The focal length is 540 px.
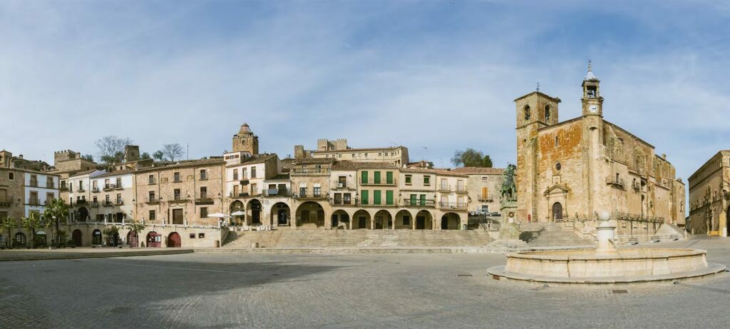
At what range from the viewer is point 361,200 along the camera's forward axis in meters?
56.0

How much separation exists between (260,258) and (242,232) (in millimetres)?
19870

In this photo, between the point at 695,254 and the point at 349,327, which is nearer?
the point at 349,327

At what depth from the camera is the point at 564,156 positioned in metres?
55.8

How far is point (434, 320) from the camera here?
31.7 feet

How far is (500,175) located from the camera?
71.8m

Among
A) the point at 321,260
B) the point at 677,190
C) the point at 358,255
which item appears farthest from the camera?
the point at 677,190

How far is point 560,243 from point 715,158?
36330mm

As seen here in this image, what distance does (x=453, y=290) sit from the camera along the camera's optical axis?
13656 mm

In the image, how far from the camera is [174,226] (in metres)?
51.3

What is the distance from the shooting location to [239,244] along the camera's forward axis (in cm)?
4534

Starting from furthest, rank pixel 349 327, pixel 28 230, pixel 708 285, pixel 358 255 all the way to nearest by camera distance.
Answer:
pixel 28 230, pixel 358 255, pixel 708 285, pixel 349 327

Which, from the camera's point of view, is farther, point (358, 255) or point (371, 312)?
point (358, 255)

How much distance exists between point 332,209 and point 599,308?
151 ft

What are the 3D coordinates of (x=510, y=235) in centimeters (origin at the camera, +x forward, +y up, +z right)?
(3947, -525, 1073)

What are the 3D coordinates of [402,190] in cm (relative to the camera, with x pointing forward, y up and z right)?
(5684, -280, 397)

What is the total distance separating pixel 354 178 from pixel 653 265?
43.1 meters

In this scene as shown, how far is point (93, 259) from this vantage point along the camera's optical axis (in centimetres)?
3086

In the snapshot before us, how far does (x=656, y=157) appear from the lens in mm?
70500

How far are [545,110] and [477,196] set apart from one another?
15.0 metres

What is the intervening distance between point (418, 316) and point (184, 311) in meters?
4.73

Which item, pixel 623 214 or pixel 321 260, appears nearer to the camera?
pixel 321 260

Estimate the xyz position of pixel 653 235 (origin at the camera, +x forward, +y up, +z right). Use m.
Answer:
(56.38, -7.42, 30.31)
